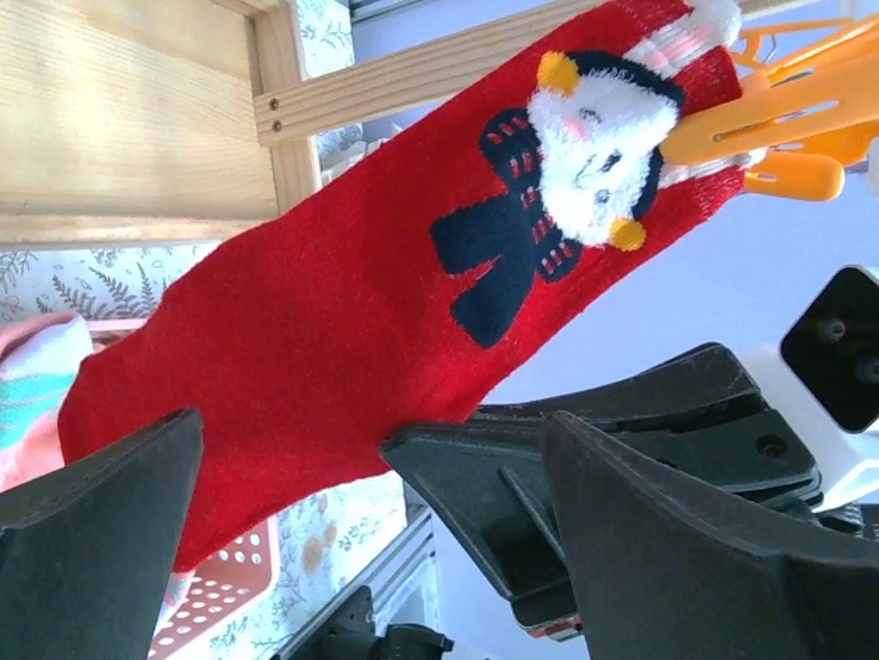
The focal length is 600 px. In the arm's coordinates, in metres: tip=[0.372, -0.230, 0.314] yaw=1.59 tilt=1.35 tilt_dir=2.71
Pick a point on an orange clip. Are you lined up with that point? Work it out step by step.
Orange clip: at (795, 175)
Going straight down, the gripper lands at: (54, 429)
Gap right in the image ≈ 0.053 m
Gap up in the image ≈ 0.066 m
Image right, in the arm's axes = (cos(yaw), sin(yaw)) = (cos(1.59), sin(1.59)) = (-0.019, 1.000)
Image up, in the arm's axes = (-sin(yaw), cos(yaw)) = (-1.000, -0.019)
Move = gap right * image right + gap up * image up = 0.053 * (-0.019, 1.000) + 0.066 * (-1.000, -0.019) = (-0.067, 0.052) m
Target = tip + move = (0.372, -0.230) + (-0.067, 0.052) = (0.305, -0.178) m
Distance to move = sqrt((-0.067)^2 + 0.052^2) = 0.085 m
Lined up (within 0.02 m)? 0.085 >= 0.02, so no
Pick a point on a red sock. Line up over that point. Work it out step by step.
Red sock: at (346, 325)
Going straight down, the gripper lands at: (54, 429)
Gap right in the image ≈ 0.008 m
Gap up in the image ≈ 0.027 m
Image right, in the arm's axes = (cos(yaw), sin(yaw)) = (cos(1.59), sin(1.59)) = (-0.019, 1.000)
Image up, in the arm's axes = (-sin(yaw), cos(yaw)) = (-1.000, -0.019)
Move = gap right * image right + gap up * image up = 0.008 * (-0.019, 1.000) + 0.027 * (-1.000, -0.019) = (-0.027, 0.007) m
Target = tip + move = (0.372, -0.230) + (-0.027, 0.007) = (0.345, -0.223) m
Distance to move = sqrt((-0.027)^2 + 0.007^2) = 0.028 m
Lined up to begin with (within 0.02 m)? 0.028 >= 0.02, so no
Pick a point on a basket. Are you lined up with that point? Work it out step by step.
Basket: at (235, 578)
Going straight down, the gripper lands at: (54, 429)
Gap right in the image ≈ 0.250 m
Gap up in the image ≈ -0.098 m
Image right, in the arm's axes = (cos(yaw), sin(yaw)) = (cos(1.59), sin(1.59)) = (-0.019, 1.000)
Image up, in the arm's axes = (-sin(yaw), cos(yaw)) = (-1.000, -0.019)
Move = gap right * image right + gap up * image up = 0.250 * (-0.019, 1.000) + (-0.098) * (-1.000, -0.019) = (0.093, 0.252) m
Target = tip + move = (0.372, -0.230) + (0.093, 0.252) = (0.465, 0.022) m
Distance to move = sqrt(0.093^2 + 0.252^2) = 0.269 m
Lined up (within 0.02 m)? 0.269 >= 0.02, so no
